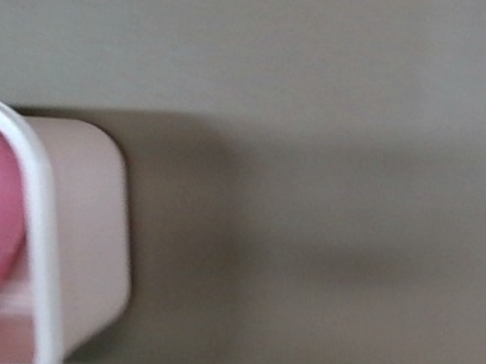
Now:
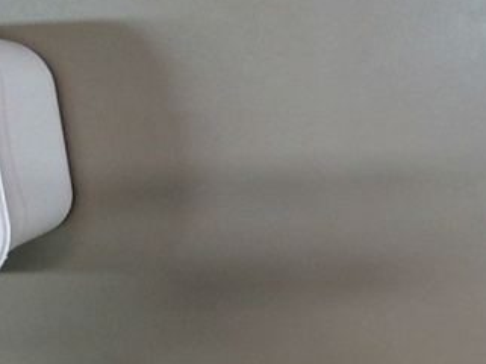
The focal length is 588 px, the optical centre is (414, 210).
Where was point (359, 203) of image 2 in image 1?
[445, 335]
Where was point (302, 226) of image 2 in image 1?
[377, 352]
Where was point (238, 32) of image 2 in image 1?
[329, 133]
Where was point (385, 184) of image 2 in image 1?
[477, 316]
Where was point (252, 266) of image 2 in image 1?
out of view
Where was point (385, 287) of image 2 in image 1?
out of view
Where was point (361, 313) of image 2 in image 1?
out of view
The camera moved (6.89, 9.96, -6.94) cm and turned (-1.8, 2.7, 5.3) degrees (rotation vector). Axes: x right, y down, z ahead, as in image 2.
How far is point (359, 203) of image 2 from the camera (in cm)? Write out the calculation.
Same point in image 1: (445, 335)
Lens distortion: small
Without the rotation = (445, 335) rotated by (1.8, -2.7, -5.3) degrees = (428, 314)
Parallax in y = 314 - 203 = 111 px
Pixels from centre = 314 - 210 = 104 px
Depth = (focal length * move down - pixels from centre * move ahead) / parallax = (588 * 9.96 - 104 * (-6.94)) / 111 = (5856.48 - (-721.76)) / 111 = 6578.24 / 111 = 59.3 cm
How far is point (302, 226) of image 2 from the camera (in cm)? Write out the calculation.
Same point in image 1: (377, 352)
Lens distortion: small
Without the rotation = (377, 352) rotated by (1.8, -2.7, -5.3) degrees = (362, 337)
Parallax in y = 337 - 226 = 111 px
Pixels from centre = 337 - 210 = 127 px
Depth = (focal length * move down - pixels from centre * move ahead) / parallax = (588 * 9.96 - 127 * (-6.94)) / 111 = (5856.48 - (-881.38)) / 111 = 6737.86 / 111 = 60.7 cm
